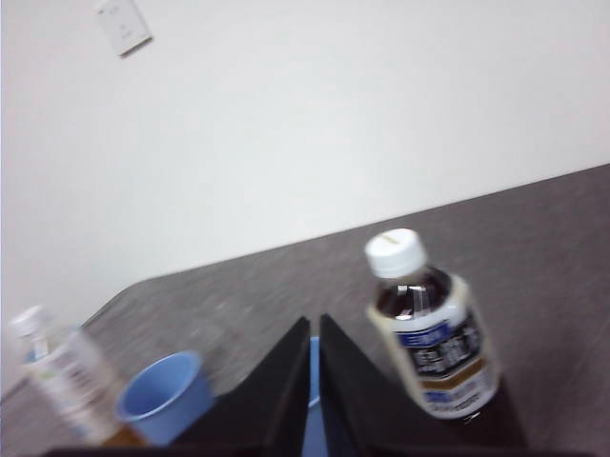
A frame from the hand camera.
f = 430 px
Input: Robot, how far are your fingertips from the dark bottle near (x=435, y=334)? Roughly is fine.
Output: About 14cm.
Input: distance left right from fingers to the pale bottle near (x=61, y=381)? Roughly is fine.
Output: 25cm to the left.
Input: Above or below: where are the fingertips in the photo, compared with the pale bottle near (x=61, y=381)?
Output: Above.
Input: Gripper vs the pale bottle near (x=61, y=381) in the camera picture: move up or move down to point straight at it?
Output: Down.
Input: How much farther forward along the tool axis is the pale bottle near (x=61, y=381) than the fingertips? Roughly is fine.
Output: About 24cm.
